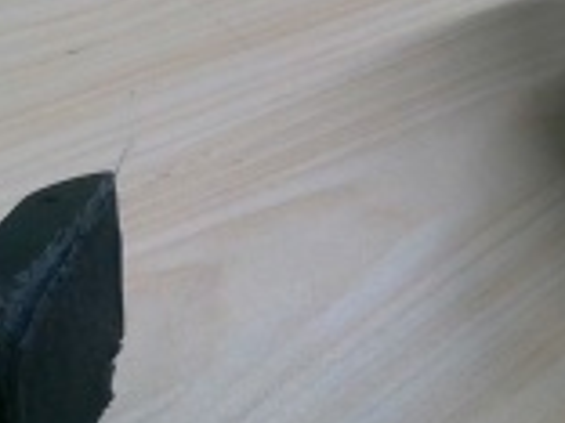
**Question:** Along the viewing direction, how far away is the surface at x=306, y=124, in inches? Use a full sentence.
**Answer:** The depth of the surface at x=306, y=124 is 9.2 inches.

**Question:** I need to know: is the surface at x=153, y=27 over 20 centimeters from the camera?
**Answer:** yes

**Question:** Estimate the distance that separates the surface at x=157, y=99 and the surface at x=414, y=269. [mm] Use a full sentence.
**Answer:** The 3D distance between the surface at x=157, y=99 and the surface at x=414, y=269 comes to 92 millimeters.

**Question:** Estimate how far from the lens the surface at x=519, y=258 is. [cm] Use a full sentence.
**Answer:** Measured from the camera, the surface at x=519, y=258 is 20.6 centimeters away.

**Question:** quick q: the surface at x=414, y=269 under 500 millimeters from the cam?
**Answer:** yes

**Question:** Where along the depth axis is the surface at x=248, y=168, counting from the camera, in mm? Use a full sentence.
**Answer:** The camera sees the surface at x=248, y=168 at a depth of 219 millimeters.

